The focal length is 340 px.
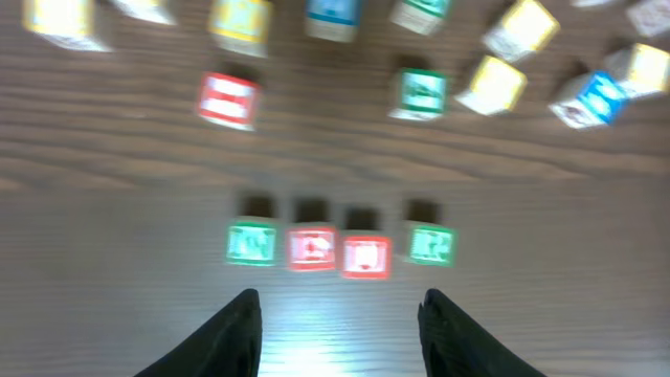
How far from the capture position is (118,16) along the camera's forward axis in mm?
247

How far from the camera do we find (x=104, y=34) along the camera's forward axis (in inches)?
9.47

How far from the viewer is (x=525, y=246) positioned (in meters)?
0.289

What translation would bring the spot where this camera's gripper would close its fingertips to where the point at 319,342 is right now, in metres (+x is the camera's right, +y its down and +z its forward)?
(-0.013, 0.090, 0.177)

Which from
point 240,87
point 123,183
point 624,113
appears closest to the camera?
point 240,87

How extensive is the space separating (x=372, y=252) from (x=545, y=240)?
0.531ft

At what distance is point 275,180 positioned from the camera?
0.264 metres

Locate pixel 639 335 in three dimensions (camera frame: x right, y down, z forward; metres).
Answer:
(0.272, 0.133, 0.305)

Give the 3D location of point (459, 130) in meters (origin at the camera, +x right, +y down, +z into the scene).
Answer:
(0.100, -0.048, 0.279)

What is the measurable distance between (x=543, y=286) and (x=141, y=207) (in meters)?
0.336

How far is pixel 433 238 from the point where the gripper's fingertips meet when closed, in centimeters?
16.9

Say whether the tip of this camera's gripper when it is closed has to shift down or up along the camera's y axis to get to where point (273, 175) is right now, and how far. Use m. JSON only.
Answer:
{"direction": "up", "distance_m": 0.044}

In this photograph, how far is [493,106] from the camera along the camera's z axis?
25.5 cm

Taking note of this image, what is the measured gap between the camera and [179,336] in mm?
260

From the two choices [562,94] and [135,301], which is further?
[562,94]

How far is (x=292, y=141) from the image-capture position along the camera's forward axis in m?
0.264

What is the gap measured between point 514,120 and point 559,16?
0.098 meters

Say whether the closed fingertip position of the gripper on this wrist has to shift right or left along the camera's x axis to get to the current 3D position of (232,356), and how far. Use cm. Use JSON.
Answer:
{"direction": "left", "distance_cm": 2.2}

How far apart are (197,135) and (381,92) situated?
5.76 inches

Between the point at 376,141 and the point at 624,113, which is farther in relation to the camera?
the point at 624,113

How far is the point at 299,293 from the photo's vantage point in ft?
0.884

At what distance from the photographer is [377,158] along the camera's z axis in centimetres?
27.2

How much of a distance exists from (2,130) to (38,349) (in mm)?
162

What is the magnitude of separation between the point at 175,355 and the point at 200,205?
213 millimetres

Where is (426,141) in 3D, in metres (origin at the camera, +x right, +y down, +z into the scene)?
(0.072, -0.038, 0.276)

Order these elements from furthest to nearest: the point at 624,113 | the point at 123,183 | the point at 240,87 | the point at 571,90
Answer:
1. the point at 624,113
2. the point at 571,90
3. the point at 123,183
4. the point at 240,87

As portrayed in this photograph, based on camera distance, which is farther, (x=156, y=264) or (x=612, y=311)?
(x=612, y=311)
